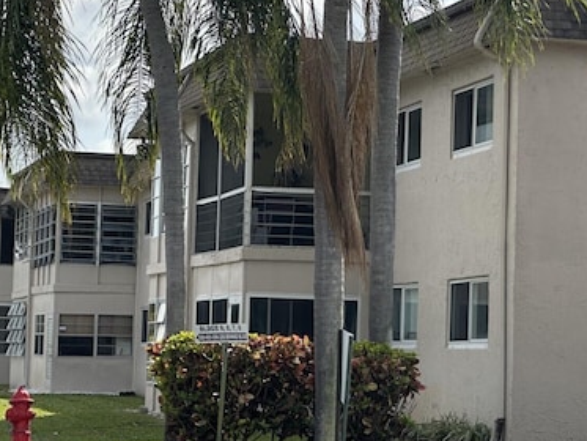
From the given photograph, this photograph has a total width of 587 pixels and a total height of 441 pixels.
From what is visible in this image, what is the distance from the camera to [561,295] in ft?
68.0

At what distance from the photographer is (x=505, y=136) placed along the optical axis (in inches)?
829

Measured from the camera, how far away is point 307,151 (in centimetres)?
2295

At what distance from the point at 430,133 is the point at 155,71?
20.3 ft

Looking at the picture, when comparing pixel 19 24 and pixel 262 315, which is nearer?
pixel 19 24

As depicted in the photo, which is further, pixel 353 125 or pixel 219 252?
pixel 219 252

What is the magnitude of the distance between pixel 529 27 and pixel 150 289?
58.3 ft

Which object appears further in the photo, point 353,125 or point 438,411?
point 438,411

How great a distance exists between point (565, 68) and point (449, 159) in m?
2.88

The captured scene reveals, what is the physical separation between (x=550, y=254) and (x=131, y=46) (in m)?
6.03

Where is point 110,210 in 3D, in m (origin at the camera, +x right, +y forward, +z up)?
(-4.53, 39.97, 0.26)

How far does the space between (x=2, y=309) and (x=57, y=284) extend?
25.6 ft

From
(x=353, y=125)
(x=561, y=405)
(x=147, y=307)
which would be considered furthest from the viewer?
(x=147, y=307)

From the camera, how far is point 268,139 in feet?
87.2

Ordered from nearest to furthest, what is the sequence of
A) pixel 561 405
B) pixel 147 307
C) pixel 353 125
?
pixel 353 125 < pixel 561 405 < pixel 147 307

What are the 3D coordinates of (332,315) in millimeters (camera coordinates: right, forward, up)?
(436, 17699, -1054)

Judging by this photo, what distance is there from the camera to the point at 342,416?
1557 cm

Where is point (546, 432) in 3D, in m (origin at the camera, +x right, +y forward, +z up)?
(3.27, 20.54, -2.74)

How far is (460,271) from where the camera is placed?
22480 mm

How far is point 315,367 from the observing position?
58.7 feet

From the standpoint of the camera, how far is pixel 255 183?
2700 centimetres

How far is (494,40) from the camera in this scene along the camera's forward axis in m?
17.9

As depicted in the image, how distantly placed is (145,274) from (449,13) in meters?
17.4
